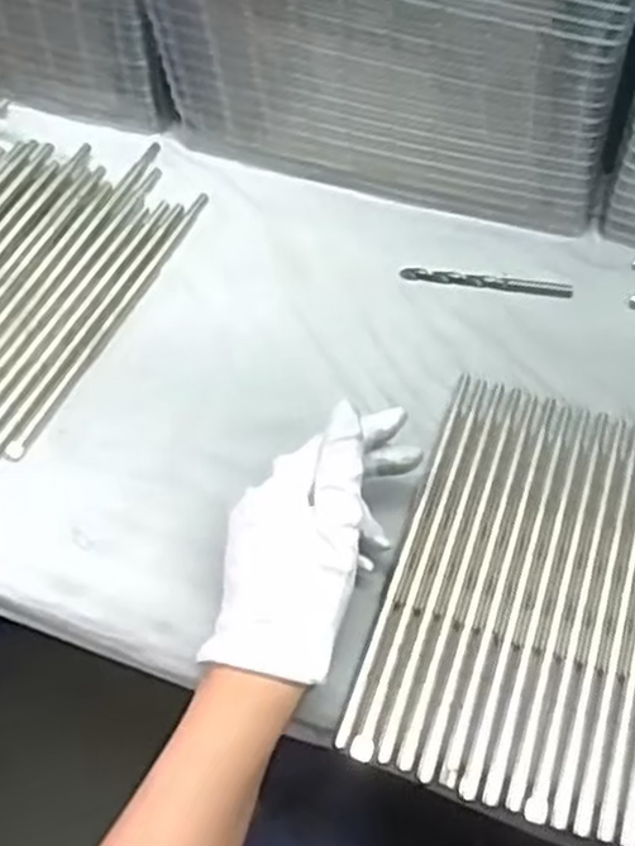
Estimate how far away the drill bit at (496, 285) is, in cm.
54.3
